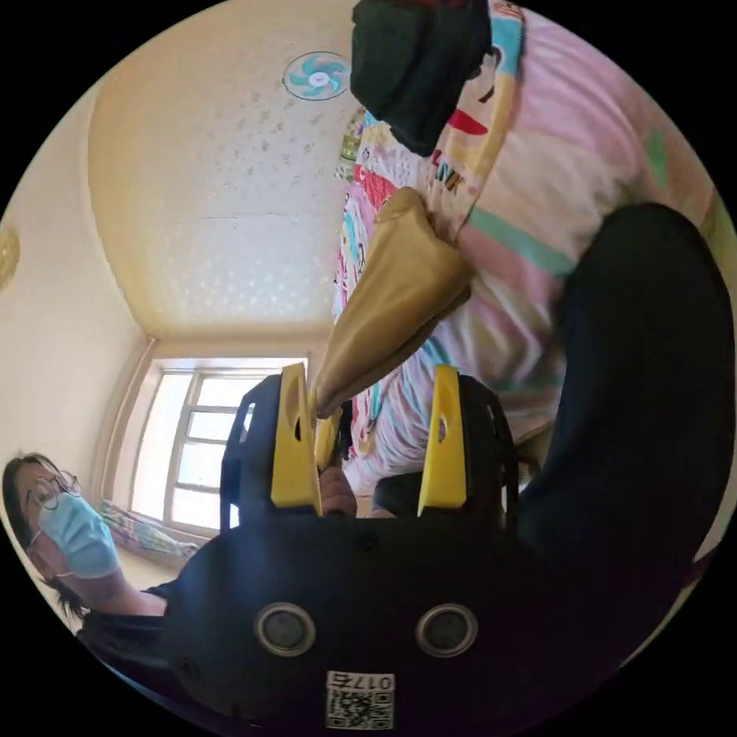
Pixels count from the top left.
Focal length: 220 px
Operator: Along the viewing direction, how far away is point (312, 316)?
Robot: Around 2.09m
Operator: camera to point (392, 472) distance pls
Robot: Around 0.45m
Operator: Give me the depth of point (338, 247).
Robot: Around 1.53m
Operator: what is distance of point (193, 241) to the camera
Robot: Around 1.24m
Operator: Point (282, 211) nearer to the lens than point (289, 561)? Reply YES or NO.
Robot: NO
